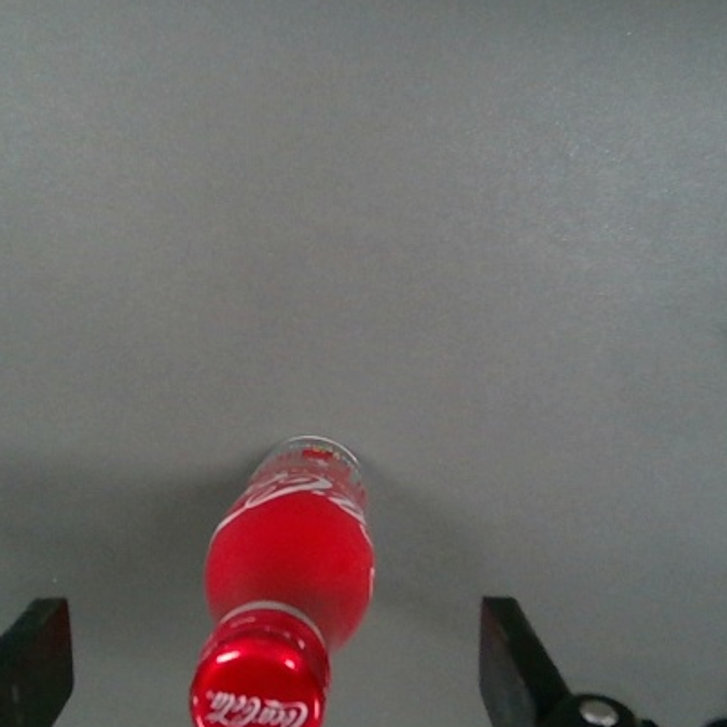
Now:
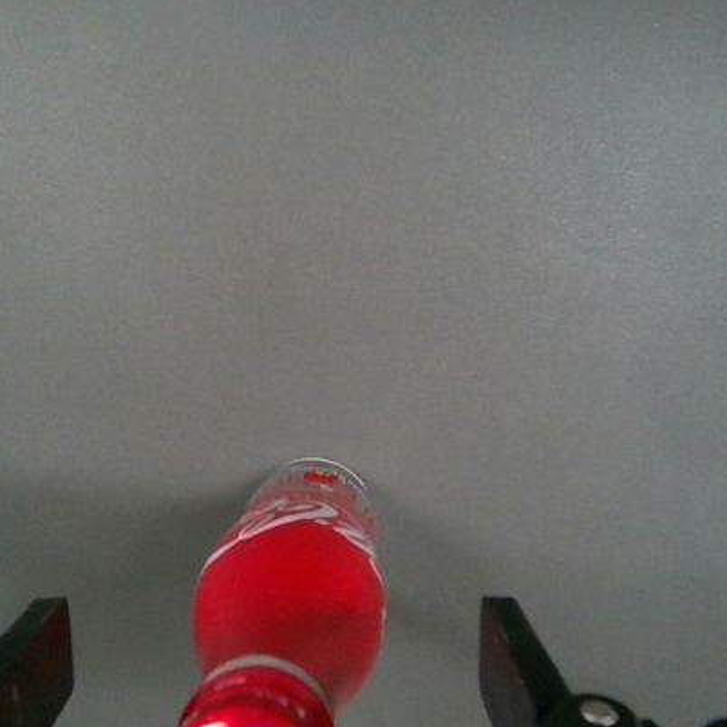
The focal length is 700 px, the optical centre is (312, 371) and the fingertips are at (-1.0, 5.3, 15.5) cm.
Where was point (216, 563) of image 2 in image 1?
[225, 528]
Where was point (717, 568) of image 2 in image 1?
[678, 536]
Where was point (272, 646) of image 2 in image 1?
[276, 595]
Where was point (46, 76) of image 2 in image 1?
[59, 81]
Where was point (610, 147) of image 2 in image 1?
[584, 148]
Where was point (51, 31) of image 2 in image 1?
[63, 38]
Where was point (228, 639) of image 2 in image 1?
[239, 589]
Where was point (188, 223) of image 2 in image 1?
[194, 219]
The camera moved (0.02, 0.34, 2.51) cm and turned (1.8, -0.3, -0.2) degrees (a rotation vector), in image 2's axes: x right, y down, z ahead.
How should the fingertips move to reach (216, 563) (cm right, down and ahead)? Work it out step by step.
Match in image 1: (225, 528)
Lens distortion: small
With the camera's turn undone = (225, 528) rotated by (-1.8, 0.3, 0.2) degrees = (227, 551)
Shift in y = 551 − 563 = -12 px
Pixels from centre = 551 − 371 = 180 px
Depth = (focal length × move down − pixels from centre × move ahead) ÷ shift = (700 × 0.34 − 180 × 2.51) ÷ (-12) = (238 − 451.8) ÷ (-12) = -213.8 ÷ (-12) = 17.8 cm
Right of the camera = (x − centre x) × depth ÷ focal length = (216 − 312) × 17.8 ÷ 700 = -2.4 cm
Down from the camera = (y − centre y) × depth ÷ focal length = (563 − 371) × 17.8 ÷ 700 = 4.9 cm
Offset = (right, down, depth) − fingertips = (-2.4, 4.9, 17.8) − (-1.0, 5.3, 15.5) = (-1.4, -0.4, 2.3) cm
Between the fingers? no
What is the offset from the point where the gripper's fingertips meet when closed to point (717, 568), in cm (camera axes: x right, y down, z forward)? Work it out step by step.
Match in image 1: (678, 536)
Lens distortion: small
With the camera's turn undone = (678, 536) rotated by (-1.8, 0.3, 0.2) degrees = (685, 561)
Shift in x = 685 − 717 = -32 px
Pixels from centre = 685 − 312 = 373 px
Depth = (focal length × move right − pixels from centre × move ahead) ÷ shift = (700 × 0.02 − 373 × 2.51) ÷ (-32) = (14 − 936.23) ÷ (-32) = -922.23 ÷ (-32) = 28.8 cm
Right of the camera ≈ 16.9 cm
Down from the camera ≈ 8.2 cm
Offset = (right, down, depth) − fingertips = (16.9, 8.2, 28.8) − (-1.0, 5.3, 15.5) = (17.9, 2.9, 13.3) cm
Between the fingers? no
